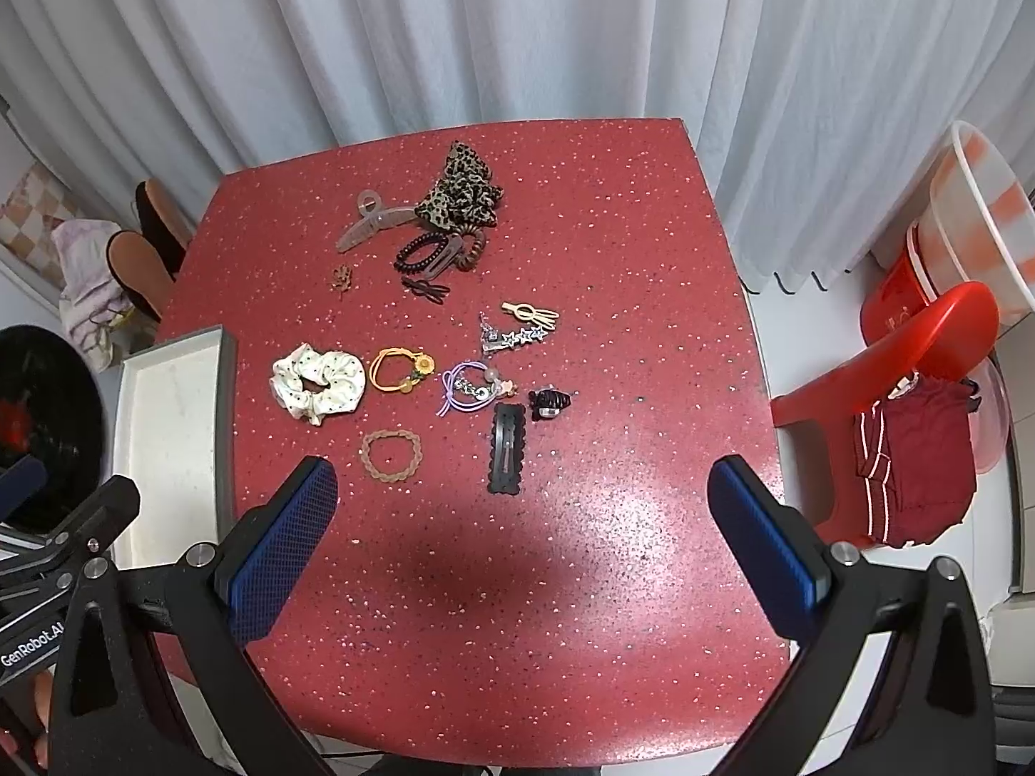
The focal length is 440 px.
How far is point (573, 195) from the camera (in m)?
0.515
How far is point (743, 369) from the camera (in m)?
0.403
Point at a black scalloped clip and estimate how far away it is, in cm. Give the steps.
Location: (506, 461)
Edges: (504, 493), (511, 404)
Apparent size = √((511 − 504)² + (493 − 404)²) = 89 px
Physical size ≈ 7.9 cm
Distance = focal length × physical size / apparent size = 440 × 7.9 / 89 = 39.1 cm
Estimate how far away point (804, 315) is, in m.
1.077
